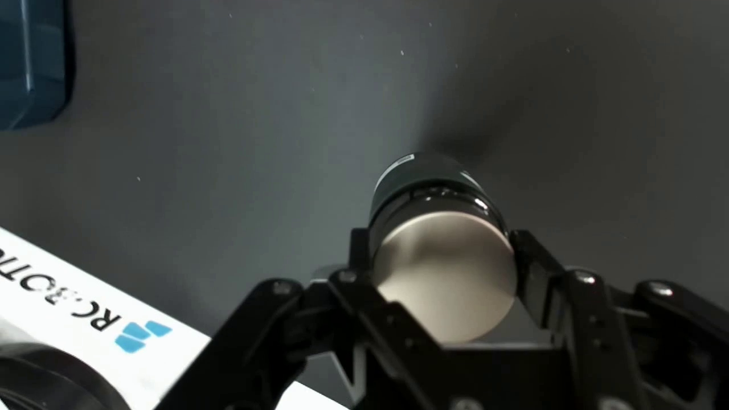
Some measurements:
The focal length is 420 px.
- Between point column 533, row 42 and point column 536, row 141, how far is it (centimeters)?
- 7.8 centimeters
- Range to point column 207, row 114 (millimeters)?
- 387 millimeters
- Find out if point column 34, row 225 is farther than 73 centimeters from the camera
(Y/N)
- N
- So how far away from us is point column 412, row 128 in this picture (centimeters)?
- 36.0 centimeters
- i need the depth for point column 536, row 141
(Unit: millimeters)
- 346 millimeters
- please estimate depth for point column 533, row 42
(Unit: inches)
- 13.0 inches
